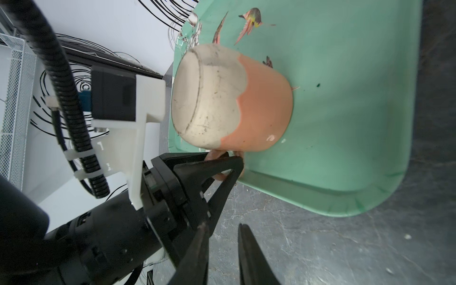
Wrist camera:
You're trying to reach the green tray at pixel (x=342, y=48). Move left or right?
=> right
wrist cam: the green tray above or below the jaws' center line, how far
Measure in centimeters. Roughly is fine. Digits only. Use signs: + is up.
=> +9
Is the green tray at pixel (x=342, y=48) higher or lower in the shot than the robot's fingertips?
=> higher
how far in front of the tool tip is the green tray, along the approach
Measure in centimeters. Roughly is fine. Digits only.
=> 8
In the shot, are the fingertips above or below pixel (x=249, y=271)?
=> above
